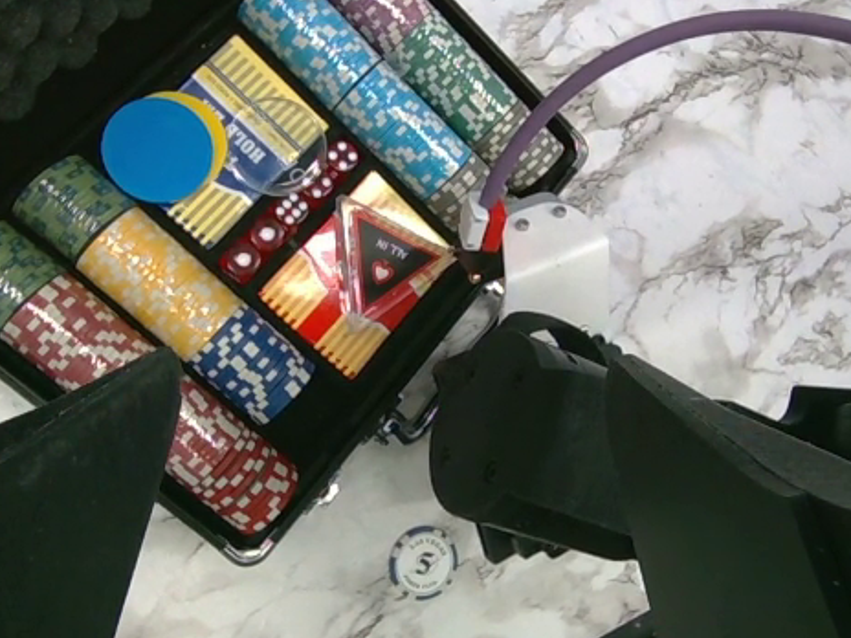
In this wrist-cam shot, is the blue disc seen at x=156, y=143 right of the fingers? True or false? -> false
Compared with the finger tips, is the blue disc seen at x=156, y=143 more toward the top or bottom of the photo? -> top
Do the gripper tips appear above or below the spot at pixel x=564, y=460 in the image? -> above
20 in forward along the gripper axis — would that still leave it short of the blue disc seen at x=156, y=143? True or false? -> false
